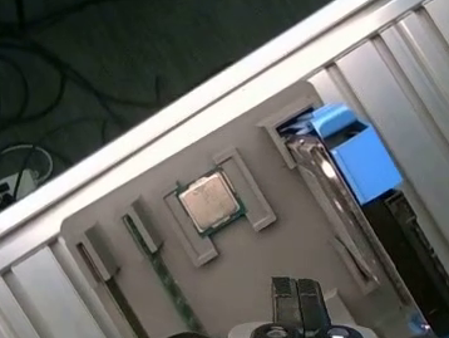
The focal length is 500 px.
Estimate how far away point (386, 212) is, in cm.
20.8
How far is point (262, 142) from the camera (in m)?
0.352
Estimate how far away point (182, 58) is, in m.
1.150
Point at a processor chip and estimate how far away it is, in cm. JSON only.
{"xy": [210, 201], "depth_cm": 33.9}
